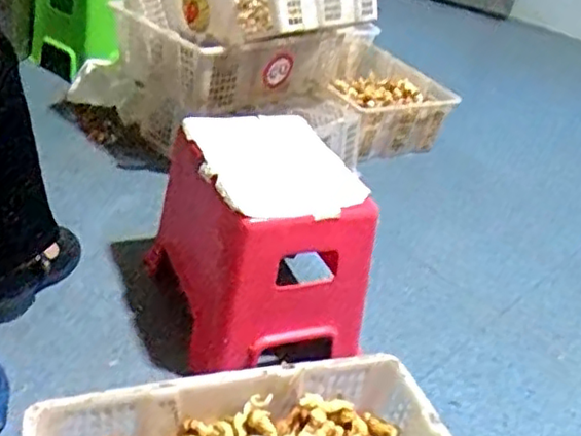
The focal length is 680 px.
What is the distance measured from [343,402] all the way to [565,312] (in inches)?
24.72

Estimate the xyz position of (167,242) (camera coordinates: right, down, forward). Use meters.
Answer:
(-0.211, 0.041, 1.154)

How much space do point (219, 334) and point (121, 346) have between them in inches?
6.08

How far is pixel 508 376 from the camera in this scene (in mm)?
1150

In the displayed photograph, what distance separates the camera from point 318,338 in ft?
3.374

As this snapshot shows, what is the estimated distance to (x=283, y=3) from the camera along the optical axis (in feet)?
3.857

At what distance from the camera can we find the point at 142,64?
1473 mm

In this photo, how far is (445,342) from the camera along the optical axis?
120.2cm

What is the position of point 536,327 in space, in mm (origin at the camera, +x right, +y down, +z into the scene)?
(447, 199, 1246)

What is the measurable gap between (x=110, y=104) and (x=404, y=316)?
2.775 feet

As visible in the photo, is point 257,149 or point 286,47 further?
point 286,47

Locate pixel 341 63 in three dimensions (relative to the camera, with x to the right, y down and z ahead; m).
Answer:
(0.133, -0.400, 1.759)

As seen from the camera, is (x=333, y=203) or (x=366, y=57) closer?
(x=333, y=203)

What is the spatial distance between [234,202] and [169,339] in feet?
1.537

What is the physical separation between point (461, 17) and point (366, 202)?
186.9 cm

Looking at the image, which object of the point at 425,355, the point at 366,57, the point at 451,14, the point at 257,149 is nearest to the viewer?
the point at 257,149

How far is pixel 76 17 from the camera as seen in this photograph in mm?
1611

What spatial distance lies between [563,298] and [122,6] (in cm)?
107.1

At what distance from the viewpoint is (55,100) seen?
163.8 centimetres

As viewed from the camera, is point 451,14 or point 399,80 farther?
point 451,14

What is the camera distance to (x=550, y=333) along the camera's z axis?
1.244m

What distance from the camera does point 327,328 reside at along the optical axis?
1.020m

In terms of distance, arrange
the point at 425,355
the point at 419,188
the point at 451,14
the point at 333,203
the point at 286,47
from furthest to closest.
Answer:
1. the point at 451,14
2. the point at 419,188
3. the point at 286,47
4. the point at 425,355
5. the point at 333,203
